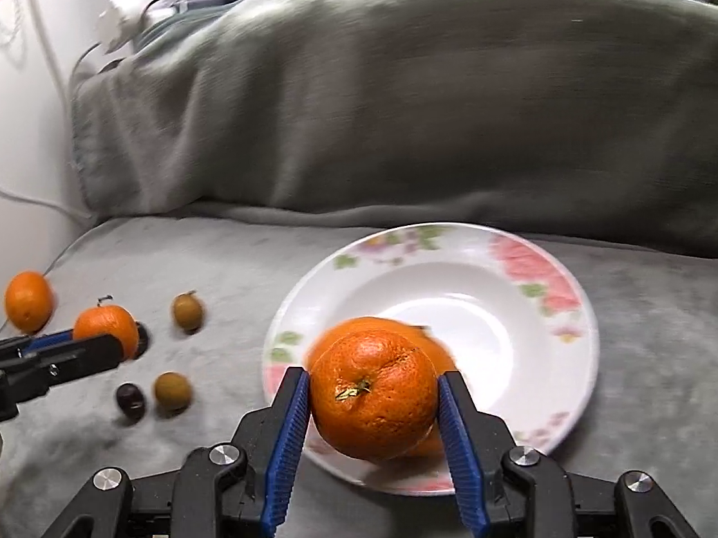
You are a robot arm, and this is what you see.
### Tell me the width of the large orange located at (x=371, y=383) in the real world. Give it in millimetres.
37 millimetres.

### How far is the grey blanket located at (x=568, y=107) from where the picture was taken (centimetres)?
22.1 centimetres.

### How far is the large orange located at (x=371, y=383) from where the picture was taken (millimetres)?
108 millimetres.

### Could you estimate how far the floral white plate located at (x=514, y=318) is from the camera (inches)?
8.7 inches.

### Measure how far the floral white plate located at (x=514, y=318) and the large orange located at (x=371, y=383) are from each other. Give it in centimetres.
14.2 centimetres.

